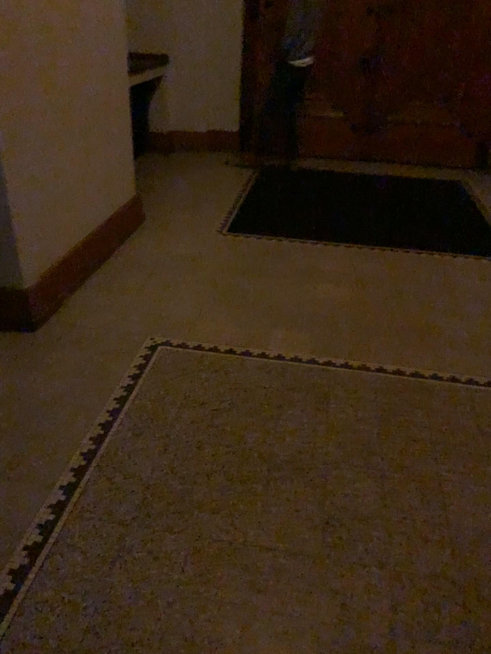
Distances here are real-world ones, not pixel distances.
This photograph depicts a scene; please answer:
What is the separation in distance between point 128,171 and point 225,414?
2285 mm

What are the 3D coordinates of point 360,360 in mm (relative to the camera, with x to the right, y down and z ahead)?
(551, 191, 2566)

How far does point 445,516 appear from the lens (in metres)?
1.80

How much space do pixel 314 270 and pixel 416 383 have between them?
4.02 ft

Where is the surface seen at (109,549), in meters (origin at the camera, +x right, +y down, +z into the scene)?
(-0.40, 0.69, 1.62)

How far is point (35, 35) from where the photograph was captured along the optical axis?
7.99 feet

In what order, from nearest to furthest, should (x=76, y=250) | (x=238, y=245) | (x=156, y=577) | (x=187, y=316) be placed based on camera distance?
(x=156, y=577), (x=187, y=316), (x=76, y=250), (x=238, y=245)

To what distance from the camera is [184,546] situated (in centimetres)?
164

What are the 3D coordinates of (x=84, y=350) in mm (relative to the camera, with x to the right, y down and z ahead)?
(-751, 141, 2537)

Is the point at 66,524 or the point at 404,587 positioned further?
the point at 66,524

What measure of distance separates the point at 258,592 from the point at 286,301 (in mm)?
1786

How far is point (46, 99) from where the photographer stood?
2580 mm

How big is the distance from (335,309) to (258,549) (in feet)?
5.33

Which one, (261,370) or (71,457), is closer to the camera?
(71,457)

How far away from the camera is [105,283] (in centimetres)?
313

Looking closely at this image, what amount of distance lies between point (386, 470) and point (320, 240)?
224 cm

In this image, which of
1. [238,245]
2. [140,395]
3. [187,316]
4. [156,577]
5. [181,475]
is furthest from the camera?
[238,245]

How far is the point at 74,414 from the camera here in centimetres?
214

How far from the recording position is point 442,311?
3.03m

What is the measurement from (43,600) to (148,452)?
61 cm

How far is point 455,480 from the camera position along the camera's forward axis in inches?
76.5

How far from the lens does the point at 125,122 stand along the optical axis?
3.68 m

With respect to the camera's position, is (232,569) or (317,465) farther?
(317,465)
